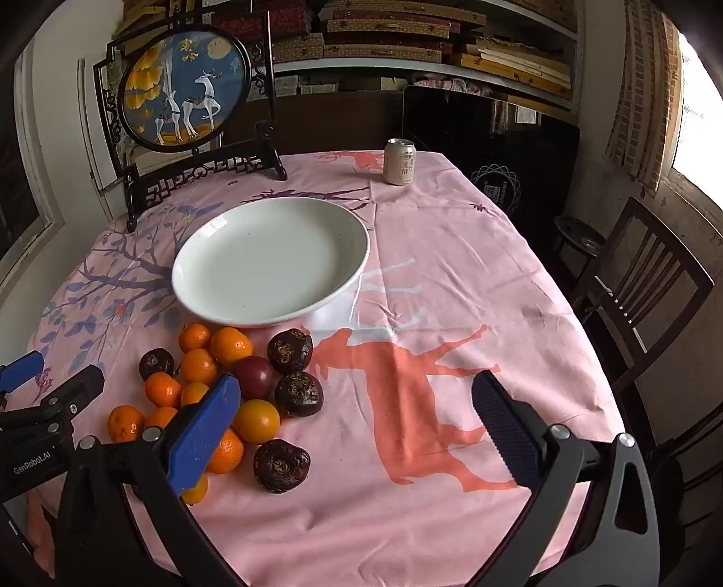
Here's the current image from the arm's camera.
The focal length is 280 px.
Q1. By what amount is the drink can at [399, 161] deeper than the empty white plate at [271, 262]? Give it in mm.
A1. Around 150 millimetres deeper.

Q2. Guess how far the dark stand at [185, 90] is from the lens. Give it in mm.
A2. Maybe 376 millimetres.

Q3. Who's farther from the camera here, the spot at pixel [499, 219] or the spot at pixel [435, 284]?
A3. That's the spot at pixel [499, 219].

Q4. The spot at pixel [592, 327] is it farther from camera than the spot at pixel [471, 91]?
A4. no

